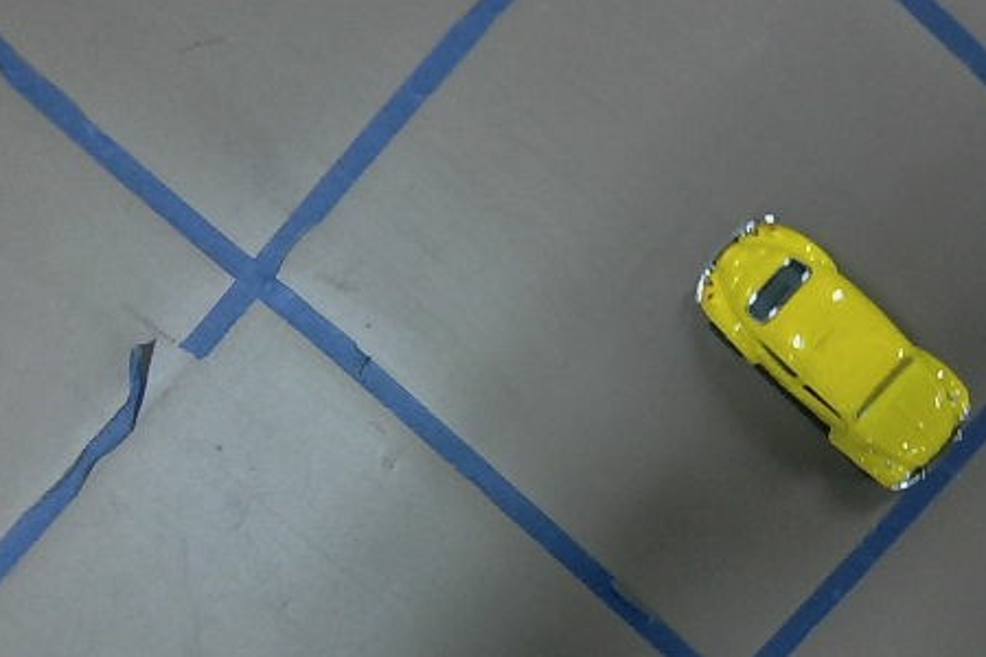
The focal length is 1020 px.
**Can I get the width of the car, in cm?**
approximately 4 centimetres

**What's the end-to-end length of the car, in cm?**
approximately 11 centimetres

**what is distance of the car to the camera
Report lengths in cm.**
approximately 36 centimetres

